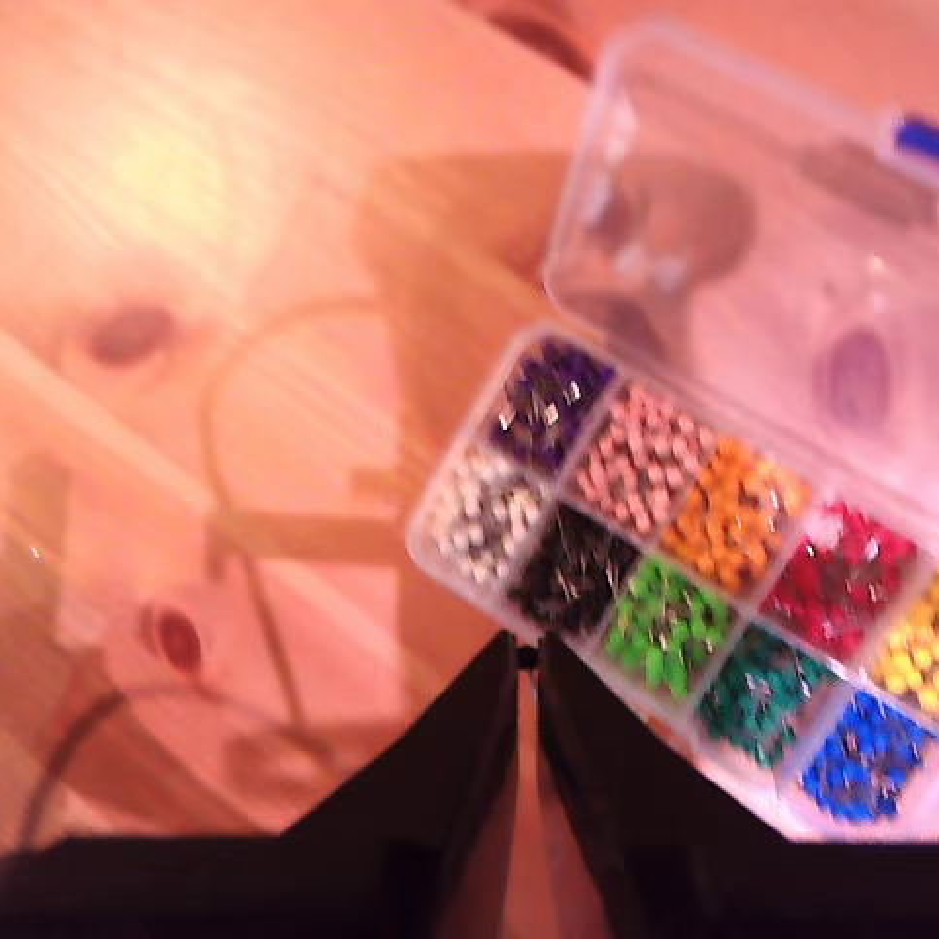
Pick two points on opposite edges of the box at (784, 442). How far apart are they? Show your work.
Physical size ~ 12.7 cm
Endpoints: (667, 723), (919, 120)
Size in pixels = sqrt((919 - 667)**2 + (723 - 120)**2) = 654 px
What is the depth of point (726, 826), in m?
0.079
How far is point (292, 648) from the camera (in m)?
0.234
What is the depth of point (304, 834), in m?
0.079
